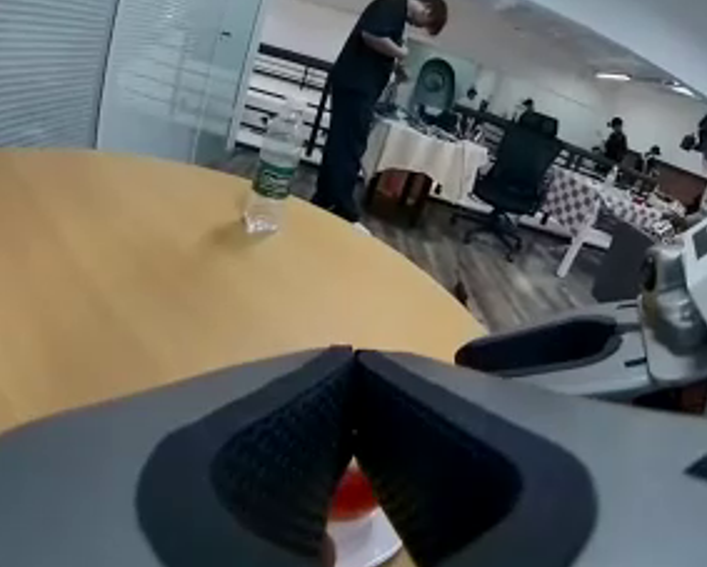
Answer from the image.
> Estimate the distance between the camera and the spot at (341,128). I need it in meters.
2.1 m
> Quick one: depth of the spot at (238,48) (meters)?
2.3 m
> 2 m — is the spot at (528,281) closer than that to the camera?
No
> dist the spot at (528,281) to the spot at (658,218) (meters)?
1.3 m
